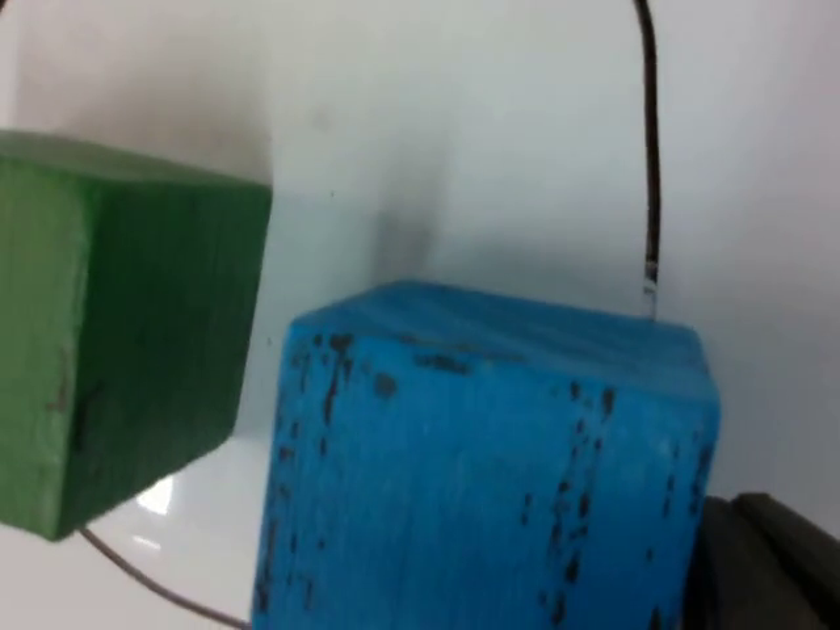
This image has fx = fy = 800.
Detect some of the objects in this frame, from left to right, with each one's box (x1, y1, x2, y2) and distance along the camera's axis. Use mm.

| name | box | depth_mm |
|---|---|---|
| green wooden block | [0, 133, 270, 539] | 114 |
| blue wooden block | [253, 282, 719, 630] | 95 |

